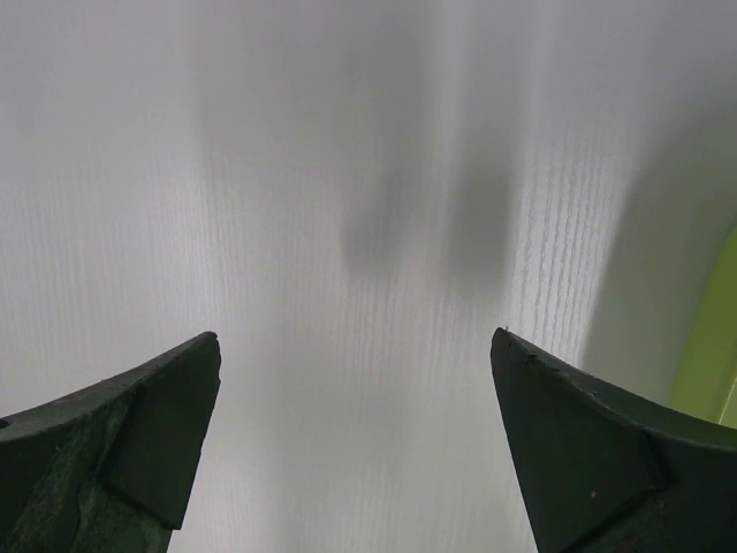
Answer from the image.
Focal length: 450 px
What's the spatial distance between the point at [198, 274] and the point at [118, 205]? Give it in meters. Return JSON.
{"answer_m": 0.059}
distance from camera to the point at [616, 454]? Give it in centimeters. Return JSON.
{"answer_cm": 7.8}
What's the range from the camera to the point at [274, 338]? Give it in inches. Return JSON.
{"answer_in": 9.9}
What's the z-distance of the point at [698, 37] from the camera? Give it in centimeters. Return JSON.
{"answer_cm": 17.9}
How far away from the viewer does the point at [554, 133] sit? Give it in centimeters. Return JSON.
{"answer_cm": 19.7}
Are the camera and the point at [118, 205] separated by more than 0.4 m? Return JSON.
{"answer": false}
